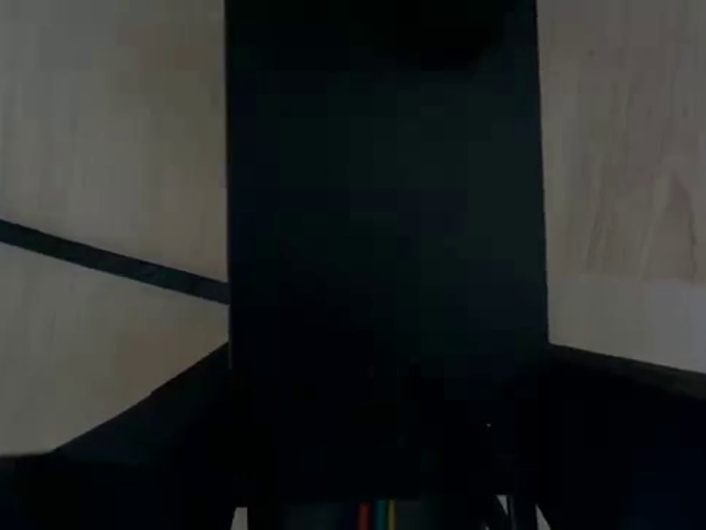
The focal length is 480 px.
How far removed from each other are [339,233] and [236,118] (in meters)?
0.025

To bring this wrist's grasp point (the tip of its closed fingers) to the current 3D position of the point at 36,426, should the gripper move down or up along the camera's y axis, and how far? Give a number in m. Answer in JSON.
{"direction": "down", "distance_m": 0.020}

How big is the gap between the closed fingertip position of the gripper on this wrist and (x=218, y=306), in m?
0.041

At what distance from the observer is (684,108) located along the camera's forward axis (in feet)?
0.439

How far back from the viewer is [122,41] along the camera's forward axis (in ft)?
0.387

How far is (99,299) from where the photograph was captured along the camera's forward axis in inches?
4.56

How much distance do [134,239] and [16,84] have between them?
49 millimetres

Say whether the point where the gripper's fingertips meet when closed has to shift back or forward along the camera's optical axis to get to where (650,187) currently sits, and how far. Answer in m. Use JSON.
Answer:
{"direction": "forward", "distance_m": 0.022}

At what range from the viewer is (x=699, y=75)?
0.135 metres

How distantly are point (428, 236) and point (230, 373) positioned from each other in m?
0.039

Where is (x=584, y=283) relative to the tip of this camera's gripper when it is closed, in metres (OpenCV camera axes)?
(0.057, -0.015, 0.019)

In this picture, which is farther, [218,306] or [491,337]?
[218,306]

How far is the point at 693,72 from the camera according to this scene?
13.4cm

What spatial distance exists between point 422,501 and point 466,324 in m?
0.029

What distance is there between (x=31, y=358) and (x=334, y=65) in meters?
0.102

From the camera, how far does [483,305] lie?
3.12 inches

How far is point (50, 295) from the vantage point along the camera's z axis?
115mm

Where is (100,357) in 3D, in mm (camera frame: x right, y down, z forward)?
(-63, 23, 116)

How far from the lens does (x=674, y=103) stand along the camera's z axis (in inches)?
5.26

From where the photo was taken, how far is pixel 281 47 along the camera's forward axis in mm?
78

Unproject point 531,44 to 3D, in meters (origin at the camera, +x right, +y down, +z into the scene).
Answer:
(0.030, -0.037, 0.082)

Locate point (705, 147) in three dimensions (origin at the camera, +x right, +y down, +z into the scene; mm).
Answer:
(96, -32, 134)

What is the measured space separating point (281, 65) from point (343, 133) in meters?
0.015

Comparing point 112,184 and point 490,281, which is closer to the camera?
point 490,281

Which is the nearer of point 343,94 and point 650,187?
point 343,94
